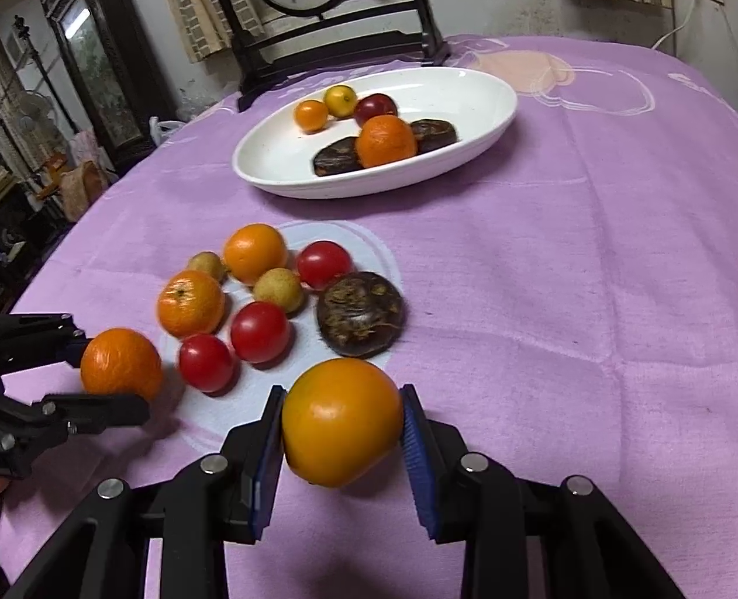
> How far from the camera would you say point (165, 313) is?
7.1 inches
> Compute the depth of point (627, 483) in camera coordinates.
3.6 inches
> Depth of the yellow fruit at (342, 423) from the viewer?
3.6 inches
